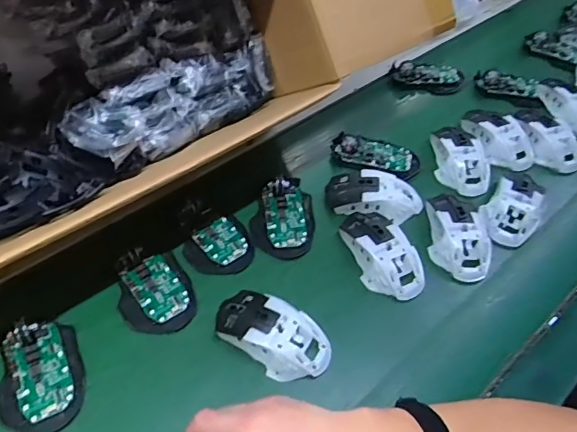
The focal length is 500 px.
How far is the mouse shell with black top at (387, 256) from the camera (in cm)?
55.1
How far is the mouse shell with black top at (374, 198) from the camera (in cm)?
59.2
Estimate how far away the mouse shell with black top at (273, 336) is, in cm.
47.9
